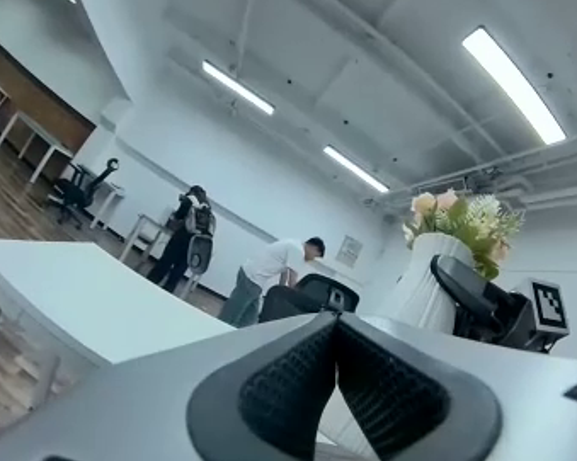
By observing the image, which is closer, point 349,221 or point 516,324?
point 516,324

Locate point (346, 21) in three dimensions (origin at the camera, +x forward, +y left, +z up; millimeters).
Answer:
(2247, -582, 2322)

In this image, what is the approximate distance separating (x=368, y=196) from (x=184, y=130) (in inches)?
153.89

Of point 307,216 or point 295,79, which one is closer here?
point 295,79

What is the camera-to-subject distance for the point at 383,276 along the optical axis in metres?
4.933

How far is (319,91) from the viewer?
11.765 ft

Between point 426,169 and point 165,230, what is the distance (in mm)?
4077

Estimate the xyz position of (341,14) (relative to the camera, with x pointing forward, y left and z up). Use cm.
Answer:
(219.4, -51.4, 236.7)

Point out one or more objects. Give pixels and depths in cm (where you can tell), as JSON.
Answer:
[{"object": "vase", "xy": [424, 281], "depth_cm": 25.1}, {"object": "table", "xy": [72, 300]}]

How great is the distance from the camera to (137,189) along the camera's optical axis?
4.389m

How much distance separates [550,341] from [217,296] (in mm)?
4934

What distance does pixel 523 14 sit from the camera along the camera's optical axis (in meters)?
1.203

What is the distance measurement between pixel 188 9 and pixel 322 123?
9.417 feet

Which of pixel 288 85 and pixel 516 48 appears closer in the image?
pixel 516 48

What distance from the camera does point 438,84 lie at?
223.5cm

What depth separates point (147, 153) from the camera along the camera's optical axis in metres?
4.418

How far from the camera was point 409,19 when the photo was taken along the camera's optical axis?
1.889 metres

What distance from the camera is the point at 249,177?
190.77 inches
